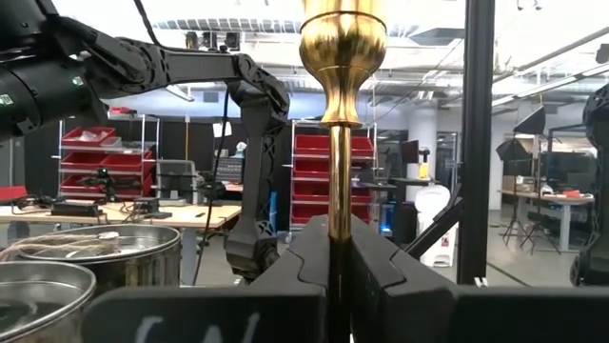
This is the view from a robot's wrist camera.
Can you tell if pixel (443, 50) is more than 9m away from the camera? no
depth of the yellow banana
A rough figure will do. no yellow banana in view
How far from the camera would you say the shiny gold brass candlestick is? A rough figure will do. 0.1m
